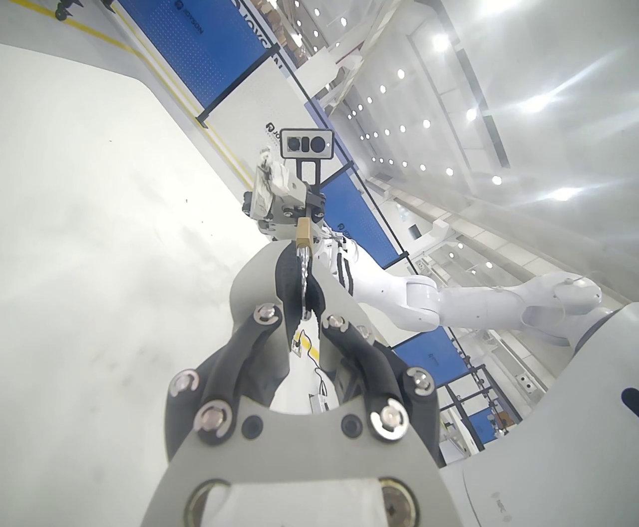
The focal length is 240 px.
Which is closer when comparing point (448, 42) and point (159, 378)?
point (159, 378)

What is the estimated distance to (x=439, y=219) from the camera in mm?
6318

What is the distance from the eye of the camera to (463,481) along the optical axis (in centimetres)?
36.7

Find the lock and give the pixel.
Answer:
(302,234)

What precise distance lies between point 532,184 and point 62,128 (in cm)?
584.1

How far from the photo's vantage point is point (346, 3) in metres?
4.471

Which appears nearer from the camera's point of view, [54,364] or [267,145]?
[54,364]

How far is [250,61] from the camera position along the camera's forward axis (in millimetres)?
2373

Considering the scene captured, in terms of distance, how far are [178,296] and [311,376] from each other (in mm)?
336

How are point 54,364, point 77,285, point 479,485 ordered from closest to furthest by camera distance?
point 54,364
point 77,285
point 479,485

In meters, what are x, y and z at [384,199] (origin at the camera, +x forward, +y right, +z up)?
(7.207, 2.267, 1.941)

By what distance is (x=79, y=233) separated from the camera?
0.222 metres

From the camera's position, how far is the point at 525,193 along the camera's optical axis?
4.253 m

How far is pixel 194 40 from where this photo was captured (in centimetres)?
226.1

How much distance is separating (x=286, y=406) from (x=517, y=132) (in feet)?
17.681

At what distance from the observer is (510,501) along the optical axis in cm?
29.5

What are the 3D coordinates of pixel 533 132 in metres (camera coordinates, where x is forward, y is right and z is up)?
(3.485, 3.530, 2.059)

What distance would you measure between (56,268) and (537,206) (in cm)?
608.0
